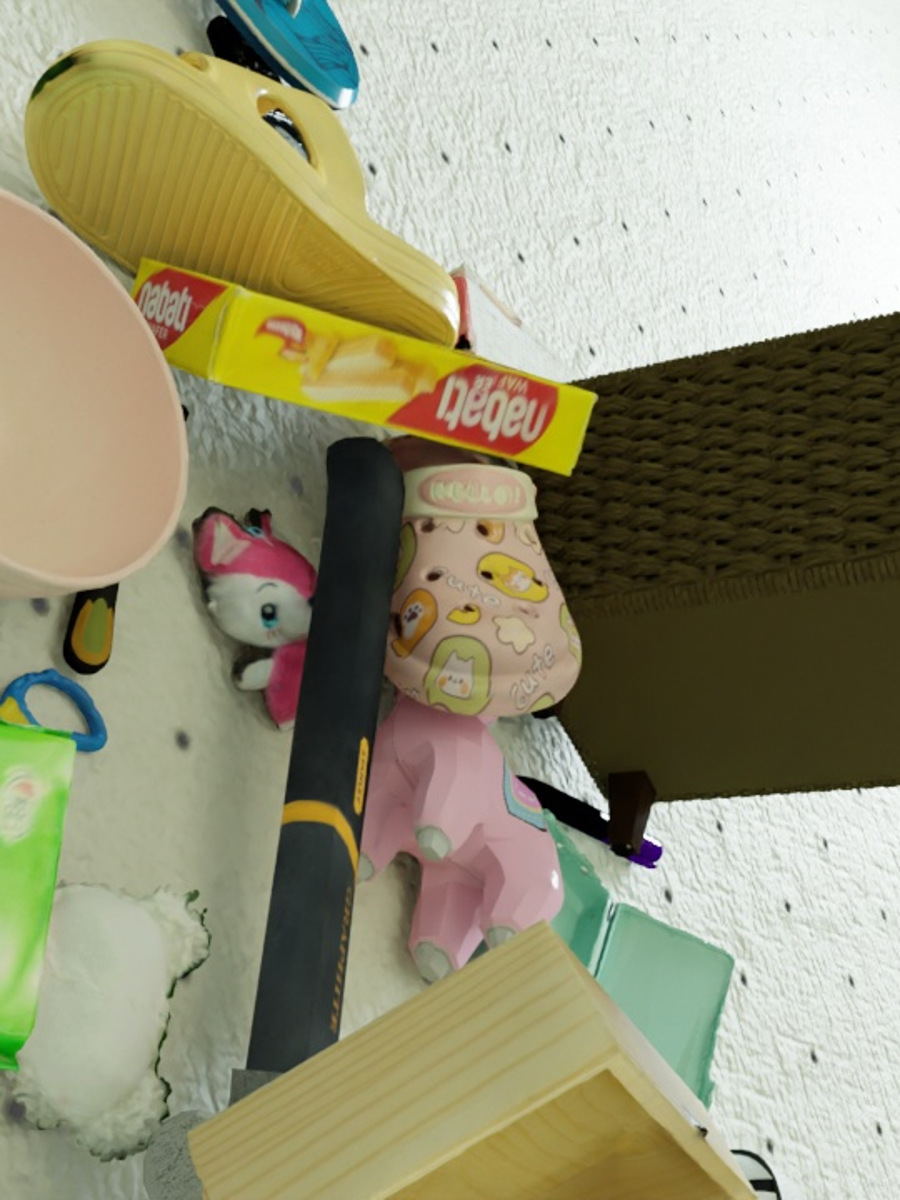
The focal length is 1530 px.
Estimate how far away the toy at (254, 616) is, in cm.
66.0
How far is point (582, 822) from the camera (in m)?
0.805
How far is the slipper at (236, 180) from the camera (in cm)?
70.1
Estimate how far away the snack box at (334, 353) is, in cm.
68.3
